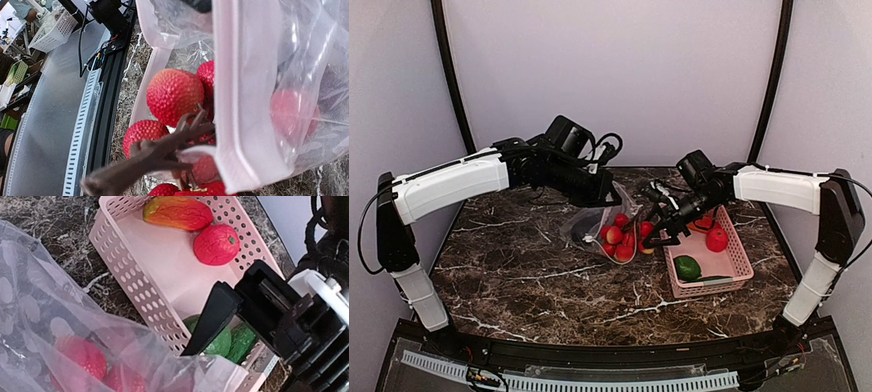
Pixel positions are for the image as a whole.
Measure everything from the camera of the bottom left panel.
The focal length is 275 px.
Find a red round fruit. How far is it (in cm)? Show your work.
Position in the image: (215, 244)
Edges: (193, 245), (239, 245)
Size in pixels = 239 - 193 = 46 px
Real size ≈ 7.0 cm
Depth = focal length × real size / size in pixels = 275 × 7.0 / 46 = 41.8 cm
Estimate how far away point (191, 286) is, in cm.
40.8
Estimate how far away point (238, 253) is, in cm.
43.6
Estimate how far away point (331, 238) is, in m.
0.168
